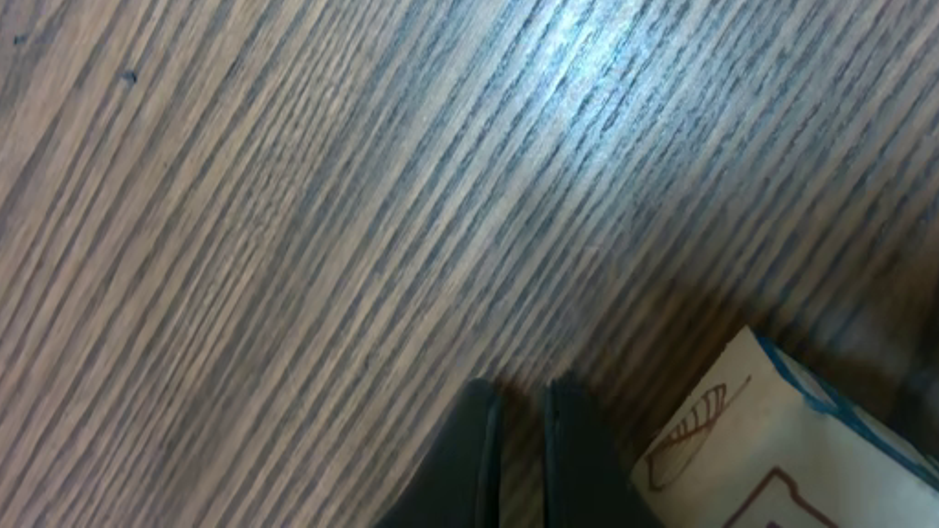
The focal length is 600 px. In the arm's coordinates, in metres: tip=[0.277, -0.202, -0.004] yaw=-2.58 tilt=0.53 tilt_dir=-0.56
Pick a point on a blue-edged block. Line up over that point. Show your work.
Blue-edged block: at (791, 455)
Where the gripper would land: (517, 402)
Gap right in the picture ≈ 0.038 m
Gap up in the picture ≈ 0.004 m
Picture right, in the arm's axes = (cos(yaw), sin(yaw)) = (cos(-2.58), sin(-2.58)) = (-0.846, -0.533)
Picture up, in the arm's axes = (-sin(yaw), cos(yaw)) = (0.533, -0.846)
Move = gap right · picture right + gap up · picture up = 0.038 · (-0.846, -0.533) + 0.004 · (0.533, -0.846) = (-0.030, -0.024) m
Goal = tip + move = (0.277, -0.202) + (-0.030, -0.024) = (0.247, -0.226) m
Distance to move = √((-0.030)² + (-0.024)²) = 0.038 m
Lined up before the move (within 0.02 m)? 0.038 ≥ 0.02, so no
